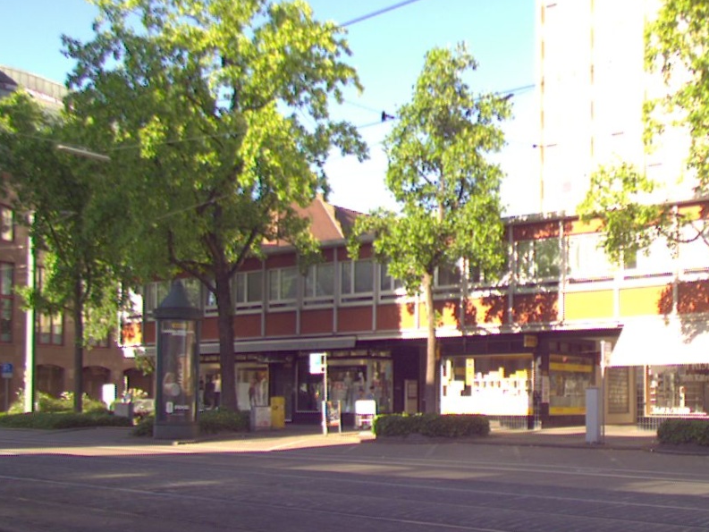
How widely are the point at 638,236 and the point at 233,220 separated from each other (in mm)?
15399

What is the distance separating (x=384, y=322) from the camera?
37.6 metres

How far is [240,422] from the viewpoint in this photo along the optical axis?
1385 inches

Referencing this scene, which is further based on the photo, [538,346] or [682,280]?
[538,346]

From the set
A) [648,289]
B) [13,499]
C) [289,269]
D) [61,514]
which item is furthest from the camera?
[289,269]

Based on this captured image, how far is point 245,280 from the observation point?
43723 mm

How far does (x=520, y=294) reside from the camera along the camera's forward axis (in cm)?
3330

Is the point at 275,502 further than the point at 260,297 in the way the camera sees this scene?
No

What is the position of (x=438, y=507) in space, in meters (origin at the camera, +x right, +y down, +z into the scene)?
(1.01, 2.81, 10.47)

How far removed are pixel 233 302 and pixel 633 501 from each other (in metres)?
34.3

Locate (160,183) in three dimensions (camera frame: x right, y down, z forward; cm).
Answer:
(-651, -268, 3252)

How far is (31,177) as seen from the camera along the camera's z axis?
43.8 meters

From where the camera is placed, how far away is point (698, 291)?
28511 millimetres

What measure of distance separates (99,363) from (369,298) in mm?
34618

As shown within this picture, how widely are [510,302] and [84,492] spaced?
22.8 metres

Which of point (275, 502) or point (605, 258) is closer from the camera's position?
point (275, 502)

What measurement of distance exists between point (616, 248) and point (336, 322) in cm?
1527

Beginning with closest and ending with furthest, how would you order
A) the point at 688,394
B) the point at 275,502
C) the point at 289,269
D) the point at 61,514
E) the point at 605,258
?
the point at 61,514, the point at 275,502, the point at 605,258, the point at 688,394, the point at 289,269

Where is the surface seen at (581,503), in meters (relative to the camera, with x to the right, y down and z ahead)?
(2.89, 2.93, 10.88)

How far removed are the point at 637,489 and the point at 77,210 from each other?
34.4 metres

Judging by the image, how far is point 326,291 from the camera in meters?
40.3

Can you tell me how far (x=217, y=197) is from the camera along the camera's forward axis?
123 feet

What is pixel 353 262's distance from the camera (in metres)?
39.3
